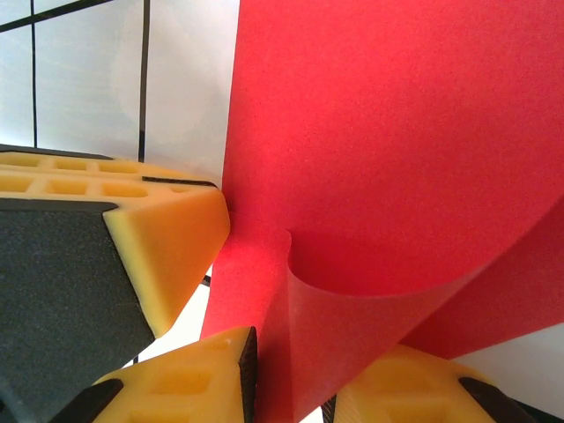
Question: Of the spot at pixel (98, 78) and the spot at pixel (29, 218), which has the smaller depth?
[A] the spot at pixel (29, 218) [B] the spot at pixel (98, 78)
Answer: A

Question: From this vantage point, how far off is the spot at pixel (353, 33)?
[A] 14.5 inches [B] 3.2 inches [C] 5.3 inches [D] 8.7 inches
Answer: B

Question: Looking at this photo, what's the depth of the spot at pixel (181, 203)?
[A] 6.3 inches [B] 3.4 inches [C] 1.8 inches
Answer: B

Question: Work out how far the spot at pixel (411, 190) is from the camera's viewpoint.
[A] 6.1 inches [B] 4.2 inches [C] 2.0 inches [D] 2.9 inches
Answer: D

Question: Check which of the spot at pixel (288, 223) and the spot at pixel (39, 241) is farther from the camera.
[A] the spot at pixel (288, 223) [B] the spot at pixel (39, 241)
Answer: A

